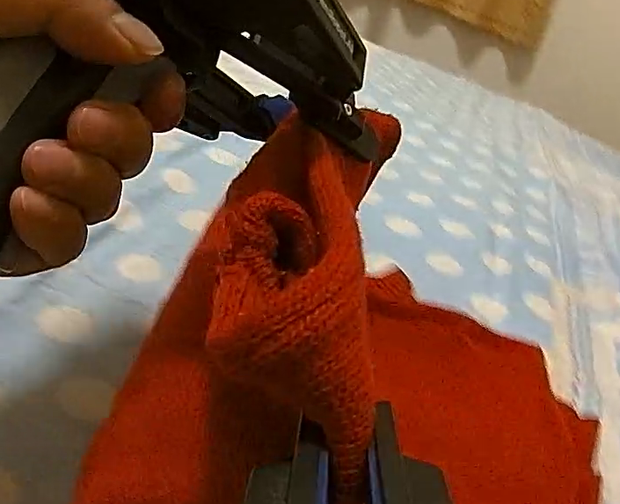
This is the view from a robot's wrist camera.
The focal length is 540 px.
The point at (94, 164) sits 14.5 cm from the camera.
Measured from the camera, the closer of the point at (610, 405) and the point at (406, 30) is the point at (610, 405).
Seen from the camera, the point at (580, 46) lies at a depth of 176.9 cm.
Along the camera's viewing axis, the point at (20, 55) is 12.1 cm out.
The point at (588, 357) sits 34.4 cm from the camera.
In camera coordinates, the point at (481, 64) has a depth of 195.4 cm.
